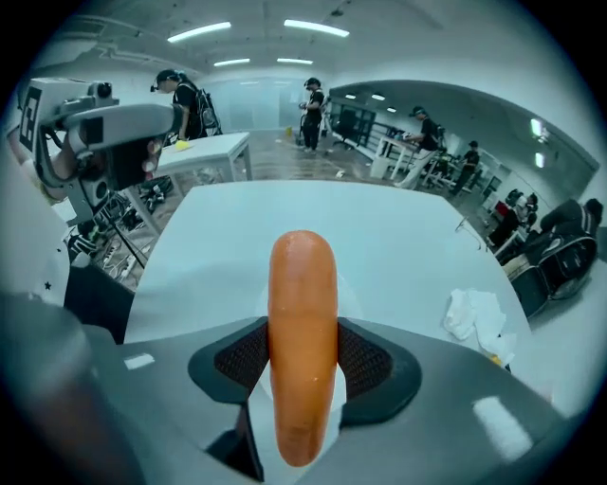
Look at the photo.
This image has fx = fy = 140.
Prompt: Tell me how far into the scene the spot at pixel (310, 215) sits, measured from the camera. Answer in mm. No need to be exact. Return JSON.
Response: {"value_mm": 299}

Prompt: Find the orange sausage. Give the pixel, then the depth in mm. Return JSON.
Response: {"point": [304, 336], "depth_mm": 74}

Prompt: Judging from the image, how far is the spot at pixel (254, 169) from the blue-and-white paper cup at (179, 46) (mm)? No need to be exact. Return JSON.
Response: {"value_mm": null}

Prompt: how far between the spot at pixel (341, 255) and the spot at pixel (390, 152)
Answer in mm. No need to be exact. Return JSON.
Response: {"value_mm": 3713}

